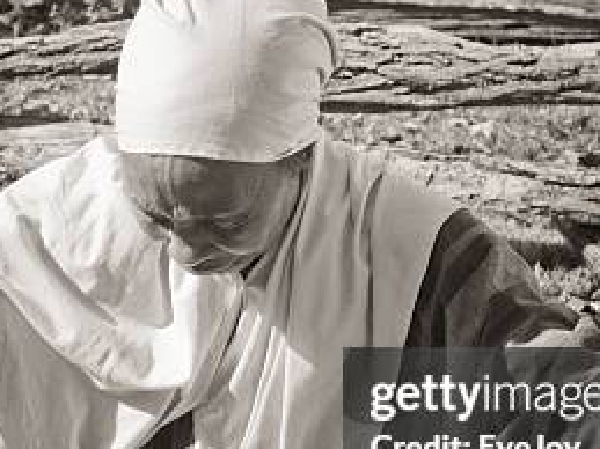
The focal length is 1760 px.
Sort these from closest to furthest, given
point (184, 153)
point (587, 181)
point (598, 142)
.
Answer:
point (184, 153) < point (587, 181) < point (598, 142)

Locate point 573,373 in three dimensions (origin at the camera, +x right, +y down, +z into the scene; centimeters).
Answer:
(41, 22, 266)

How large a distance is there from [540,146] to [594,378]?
4.29 meters

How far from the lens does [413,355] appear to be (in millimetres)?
2791

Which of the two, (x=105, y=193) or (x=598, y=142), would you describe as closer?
(x=105, y=193)

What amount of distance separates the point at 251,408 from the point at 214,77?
58 centimetres

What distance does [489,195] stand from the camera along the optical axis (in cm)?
584

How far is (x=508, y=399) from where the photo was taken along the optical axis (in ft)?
9.00

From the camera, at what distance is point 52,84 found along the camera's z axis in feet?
20.1

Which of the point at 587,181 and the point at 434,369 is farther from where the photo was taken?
the point at 587,181

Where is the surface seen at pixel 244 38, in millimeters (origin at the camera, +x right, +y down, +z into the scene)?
(-79, -266, 2517)

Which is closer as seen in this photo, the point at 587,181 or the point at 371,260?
the point at 371,260

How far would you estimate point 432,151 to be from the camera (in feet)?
20.2

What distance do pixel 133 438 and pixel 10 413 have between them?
202 mm

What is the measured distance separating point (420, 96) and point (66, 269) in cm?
317

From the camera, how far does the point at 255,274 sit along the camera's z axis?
9.04 feet

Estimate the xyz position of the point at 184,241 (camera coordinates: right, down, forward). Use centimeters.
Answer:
(-17, 3, 260)

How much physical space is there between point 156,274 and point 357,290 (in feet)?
1.06

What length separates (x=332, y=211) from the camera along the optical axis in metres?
2.76

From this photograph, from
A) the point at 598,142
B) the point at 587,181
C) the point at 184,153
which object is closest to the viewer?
the point at 184,153

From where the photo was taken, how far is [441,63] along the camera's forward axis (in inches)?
227

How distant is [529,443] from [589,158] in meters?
3.27

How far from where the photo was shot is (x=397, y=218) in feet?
9.10
